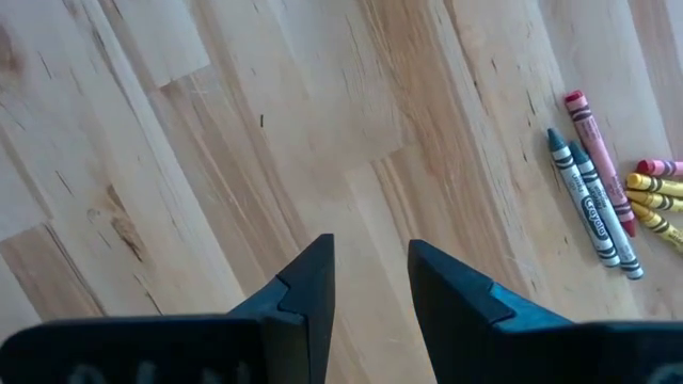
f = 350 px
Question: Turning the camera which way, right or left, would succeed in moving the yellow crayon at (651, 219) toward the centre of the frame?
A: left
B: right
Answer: B

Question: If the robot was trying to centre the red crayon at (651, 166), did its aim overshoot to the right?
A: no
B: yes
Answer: A

